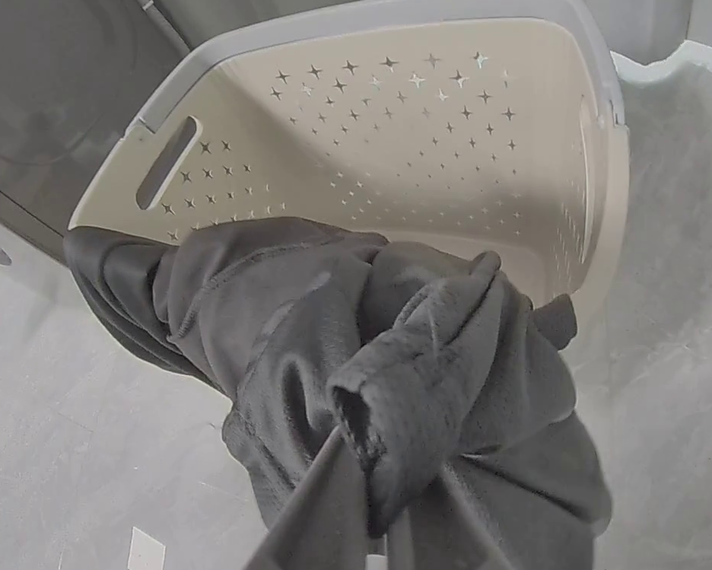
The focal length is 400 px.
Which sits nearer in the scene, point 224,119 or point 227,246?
point 227,246

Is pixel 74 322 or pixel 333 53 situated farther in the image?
pixel 74 322

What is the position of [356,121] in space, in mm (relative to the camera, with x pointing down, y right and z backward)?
(-176, 0, -402)

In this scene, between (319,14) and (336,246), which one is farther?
(319,14)

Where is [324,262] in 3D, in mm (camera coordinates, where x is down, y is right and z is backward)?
(-11, -15, -192)

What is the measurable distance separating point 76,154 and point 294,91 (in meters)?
0.31

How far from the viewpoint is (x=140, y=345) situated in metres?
0.31

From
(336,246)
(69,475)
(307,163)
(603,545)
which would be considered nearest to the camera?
(336,246)

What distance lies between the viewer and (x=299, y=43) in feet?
1.07

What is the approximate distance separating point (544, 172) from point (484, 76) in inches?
4.75

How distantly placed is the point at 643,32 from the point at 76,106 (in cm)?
88.4

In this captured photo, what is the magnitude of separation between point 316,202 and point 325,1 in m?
0.39

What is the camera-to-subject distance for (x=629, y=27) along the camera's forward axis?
48.5 cm

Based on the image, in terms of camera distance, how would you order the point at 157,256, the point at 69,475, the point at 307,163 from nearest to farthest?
the point at 157,256 < the point at 307,163 < the point at 69,475

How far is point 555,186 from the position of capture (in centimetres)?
35.5

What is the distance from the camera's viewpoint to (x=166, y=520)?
21.31 inches

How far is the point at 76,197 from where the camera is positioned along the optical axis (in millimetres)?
445

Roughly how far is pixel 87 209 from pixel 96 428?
1.860ft

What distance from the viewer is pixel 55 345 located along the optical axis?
0.81 metres

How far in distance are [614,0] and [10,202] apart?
91.3 cm

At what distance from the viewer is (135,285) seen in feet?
0.79

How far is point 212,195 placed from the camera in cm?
41.2

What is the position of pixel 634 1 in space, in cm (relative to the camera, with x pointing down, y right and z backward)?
(-43.5, 45.1, -44.1)
